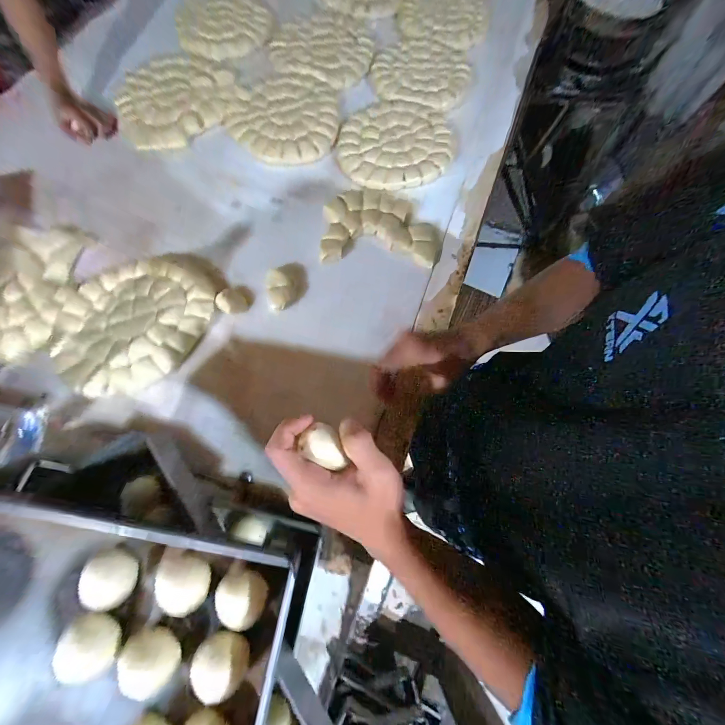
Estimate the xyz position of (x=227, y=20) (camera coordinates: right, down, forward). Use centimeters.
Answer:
(-36.1, -91.5, 81.6)

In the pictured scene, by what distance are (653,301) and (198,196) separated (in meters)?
0.80

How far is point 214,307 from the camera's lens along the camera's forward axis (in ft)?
1.88

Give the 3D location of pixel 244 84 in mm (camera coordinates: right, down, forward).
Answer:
(-282, -663, 727)

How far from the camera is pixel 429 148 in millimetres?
709

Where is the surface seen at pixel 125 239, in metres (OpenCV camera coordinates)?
(-0.559, -0.290, 0.720)

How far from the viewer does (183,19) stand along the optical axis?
32.81 inches

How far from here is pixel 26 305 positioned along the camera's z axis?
550 mm

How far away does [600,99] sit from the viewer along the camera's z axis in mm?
1343

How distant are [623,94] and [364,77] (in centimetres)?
132.8

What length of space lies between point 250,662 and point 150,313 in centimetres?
52.6

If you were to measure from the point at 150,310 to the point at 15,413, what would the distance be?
259mm

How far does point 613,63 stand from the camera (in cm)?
118.3

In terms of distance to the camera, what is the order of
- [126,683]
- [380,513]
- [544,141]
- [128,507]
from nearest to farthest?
[380,513], [126,683], [128,507], [544,141]

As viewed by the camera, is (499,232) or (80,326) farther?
(499,232)

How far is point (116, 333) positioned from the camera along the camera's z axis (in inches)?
20.92

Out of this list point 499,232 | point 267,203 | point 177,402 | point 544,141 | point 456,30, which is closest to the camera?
point 177,402

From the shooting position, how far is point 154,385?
1.694 ft

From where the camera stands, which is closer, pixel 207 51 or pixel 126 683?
pixel 126 683

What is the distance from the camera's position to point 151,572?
327mm

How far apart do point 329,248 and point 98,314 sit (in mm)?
436

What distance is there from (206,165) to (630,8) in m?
1.56

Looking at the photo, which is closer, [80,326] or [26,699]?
[26,699]
